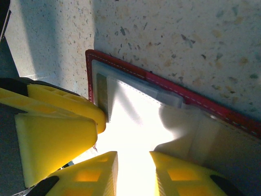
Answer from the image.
- What's farther from the viewpoint: the pale card at pixel 134,118 or the surface at 120,152? Use a full sentence.
- From the camera's viewpoint, the farther of the pale card at pixel 134,118 and the surface at 120,152 is the surface at 120,152.
- Please tell me the depth of the surface at 200,122 as seen from the camera. Use a full sentence.
- Along the camera's viewing axis, the surface at 200,122 is 7.0 cm out.
- Find the real distance, not the image one, between the pale card at pixel 134,118 and the surface at 42,49. Use a full sentence.
- The straight-line distance between the pale card at pixel 134,118 and the surface at 42,49 is 18.9 cm.
- Depth of the surface at 42,49 from the viewer? Use a full sentence.
- From the viewpoint of this photo, the surface at 42,49 is 21.8 cm away.
- Find out if the surface at 11,125 is farther than 5 cm from the camera
Write 1 for yes and 0 for no.
- 1
